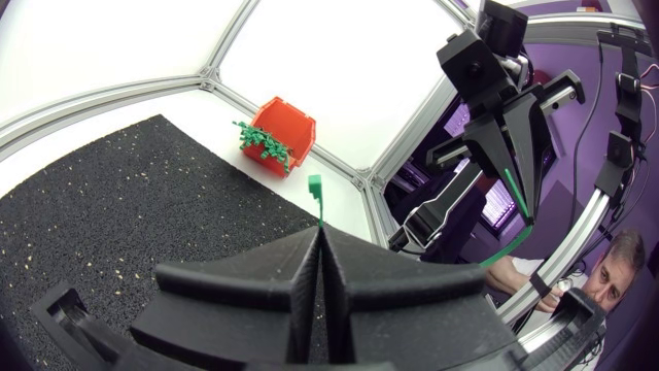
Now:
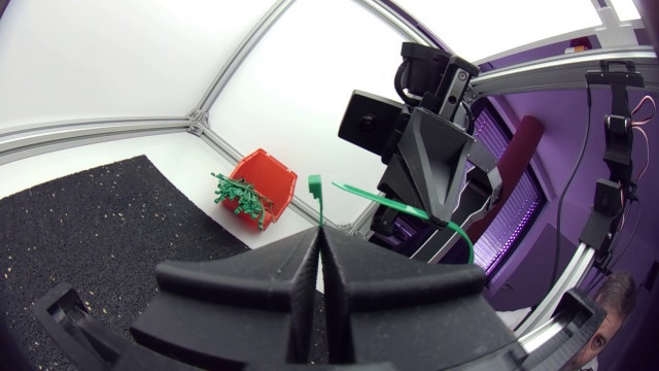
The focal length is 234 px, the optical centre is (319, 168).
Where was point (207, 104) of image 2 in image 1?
[217, 60]
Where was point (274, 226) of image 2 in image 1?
[298, 169]
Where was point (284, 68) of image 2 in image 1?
[294, 17]
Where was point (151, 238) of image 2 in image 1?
[178, 193]
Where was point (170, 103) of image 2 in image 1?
[180, 62]
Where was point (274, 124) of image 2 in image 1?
[288, 72]
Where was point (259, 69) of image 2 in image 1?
[269, 20]
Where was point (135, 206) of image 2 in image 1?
[157, 164]
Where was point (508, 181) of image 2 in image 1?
hidden
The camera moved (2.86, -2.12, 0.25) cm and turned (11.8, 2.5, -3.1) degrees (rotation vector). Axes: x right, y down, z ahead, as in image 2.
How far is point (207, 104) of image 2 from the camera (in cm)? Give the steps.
Match in image 1: (217, 60)
Lens distortion: too large to triangulate
Depth ≈ 74.3 cm
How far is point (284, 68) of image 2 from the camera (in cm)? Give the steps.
Match in image 1: (294, 17)
Lens distortion: too large to triangulate
Depth ≈ 74.9 cm
